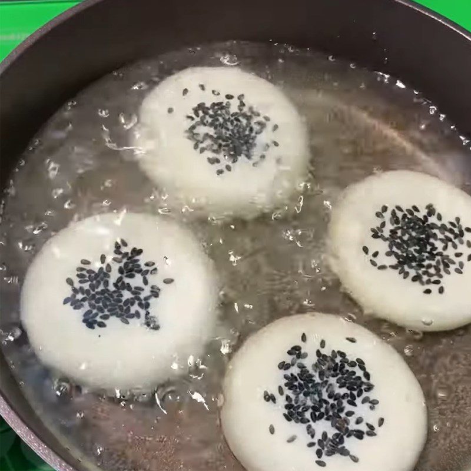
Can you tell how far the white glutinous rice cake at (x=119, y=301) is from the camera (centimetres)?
approx. 33.2 cm
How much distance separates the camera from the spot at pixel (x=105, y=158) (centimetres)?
approx. 37.4 cm
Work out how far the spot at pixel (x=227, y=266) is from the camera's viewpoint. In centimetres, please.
approx. 35.7 cm
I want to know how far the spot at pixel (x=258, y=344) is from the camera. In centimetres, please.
approx. 33.4 cm
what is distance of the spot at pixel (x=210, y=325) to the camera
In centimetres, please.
approx. 34.2 cm
